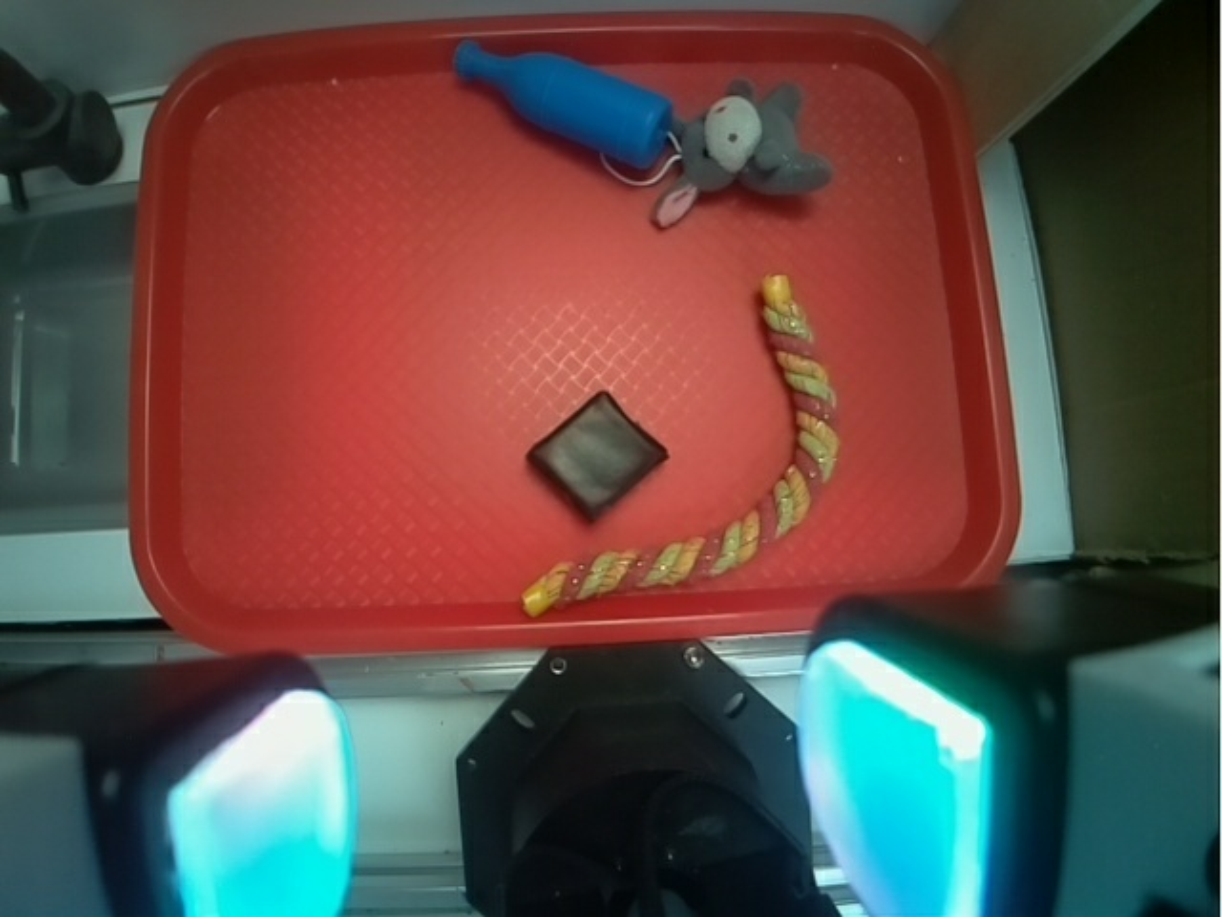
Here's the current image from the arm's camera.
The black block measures 41 millimeters across.
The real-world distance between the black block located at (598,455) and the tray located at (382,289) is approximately 128 millimeters.
